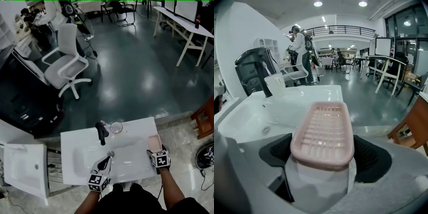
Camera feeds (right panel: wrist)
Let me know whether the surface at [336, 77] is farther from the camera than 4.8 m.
no
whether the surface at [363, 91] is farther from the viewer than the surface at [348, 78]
no
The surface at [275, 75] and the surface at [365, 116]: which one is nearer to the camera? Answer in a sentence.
Of the two, the surface at [275, 75] and the surface at [365, 116], the one nearest the camera is the surface at [275, 75].
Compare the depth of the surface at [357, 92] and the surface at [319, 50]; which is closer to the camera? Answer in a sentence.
Between the surface at [357, 92] and the surface at [319, 50], the lens is nearest to the surface at [357, 92].
